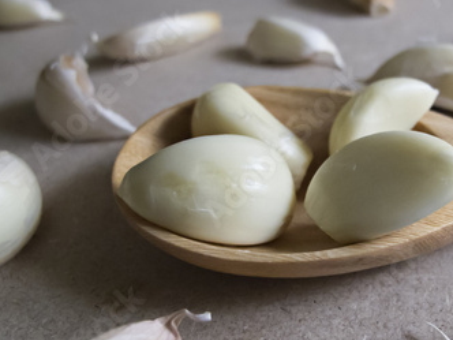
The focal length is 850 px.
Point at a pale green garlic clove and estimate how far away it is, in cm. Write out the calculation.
Location: (214, 190)
Opposite edges: (120, 185), (295, 195)
Span in pixels = √((295 - 120)² + (195 - 185)²) = 175 px
Physical span ≈ 2.8 cm
Depth = focal length × physical span / span in pixels = 850 × 2.8 / 175 = 13.6 cm
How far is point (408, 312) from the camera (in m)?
0.14
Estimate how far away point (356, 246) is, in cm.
13.5
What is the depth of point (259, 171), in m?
0.14
